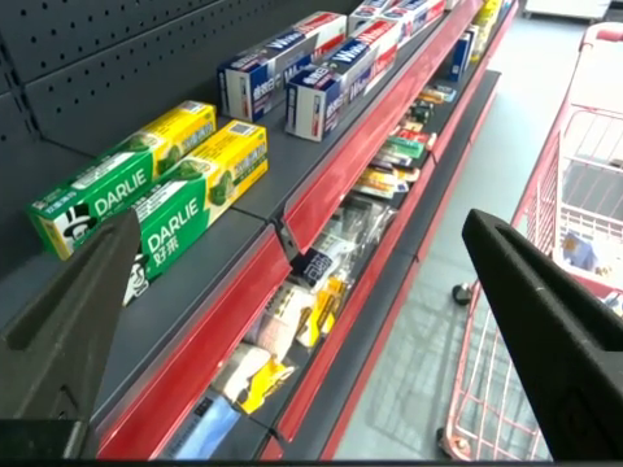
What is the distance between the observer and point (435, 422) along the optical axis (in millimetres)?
1228

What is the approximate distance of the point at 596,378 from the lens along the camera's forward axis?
3.23 inches

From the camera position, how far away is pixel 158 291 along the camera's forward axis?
0.983 feet

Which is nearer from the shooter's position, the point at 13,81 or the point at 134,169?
the point at 134,169

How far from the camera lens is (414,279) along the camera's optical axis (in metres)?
1.575

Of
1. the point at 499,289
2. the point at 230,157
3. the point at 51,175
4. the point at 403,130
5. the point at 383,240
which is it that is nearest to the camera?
the point at 499,289

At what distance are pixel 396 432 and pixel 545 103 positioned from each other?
221.5 cm

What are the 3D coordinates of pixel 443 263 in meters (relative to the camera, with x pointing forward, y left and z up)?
(1.644, -0.484, -0.115)

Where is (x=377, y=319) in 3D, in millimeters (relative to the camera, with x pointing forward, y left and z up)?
(1280, -189, -254)

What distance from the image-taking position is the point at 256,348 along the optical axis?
0.717 meters

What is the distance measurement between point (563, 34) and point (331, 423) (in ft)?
11.567

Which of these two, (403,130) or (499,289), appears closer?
(499,289)

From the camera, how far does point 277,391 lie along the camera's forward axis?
70.7cm

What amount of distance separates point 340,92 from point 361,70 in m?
0.058

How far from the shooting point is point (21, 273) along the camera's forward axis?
32.6 centimetres

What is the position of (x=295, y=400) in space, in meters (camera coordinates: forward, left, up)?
(0.705, 0.027, -0.276)

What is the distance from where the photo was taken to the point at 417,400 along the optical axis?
1.268 m

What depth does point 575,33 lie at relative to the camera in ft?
11.142

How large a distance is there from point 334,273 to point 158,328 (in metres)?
0.538

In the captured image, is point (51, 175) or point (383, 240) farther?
point (383, 240)

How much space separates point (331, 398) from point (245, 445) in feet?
1.652

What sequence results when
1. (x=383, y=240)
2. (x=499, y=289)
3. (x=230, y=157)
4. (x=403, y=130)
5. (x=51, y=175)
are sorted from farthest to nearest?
(x=403, y=130), (x=383, y=240), (x=51, y=175), (x=230, y=157), (x=499, y=289)

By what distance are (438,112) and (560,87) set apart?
182.6 centimetres
